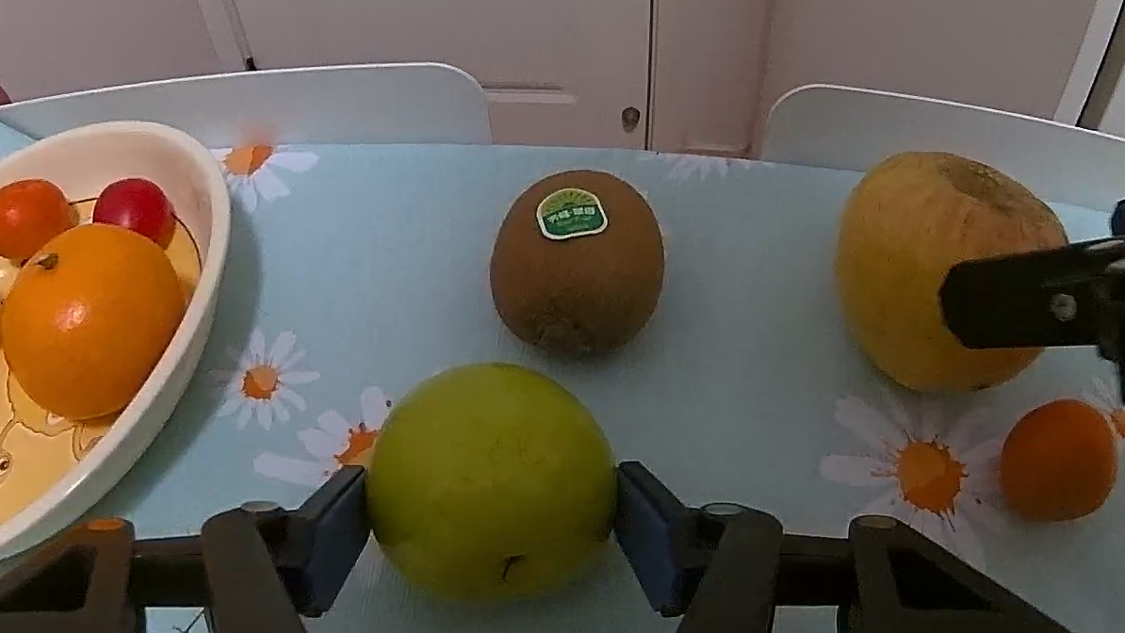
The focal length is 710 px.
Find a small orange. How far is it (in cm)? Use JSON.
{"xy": [1059, 461], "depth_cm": 13.7}
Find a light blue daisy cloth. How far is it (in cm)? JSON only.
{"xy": [739, 423], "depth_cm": 18.8}
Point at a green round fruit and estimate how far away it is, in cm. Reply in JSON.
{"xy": [491, 481], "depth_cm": 12.5}
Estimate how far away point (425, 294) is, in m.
0.23
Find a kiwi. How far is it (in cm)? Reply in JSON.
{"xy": [576, 260], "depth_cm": 18.5}
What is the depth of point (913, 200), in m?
0.16
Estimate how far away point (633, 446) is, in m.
0.19
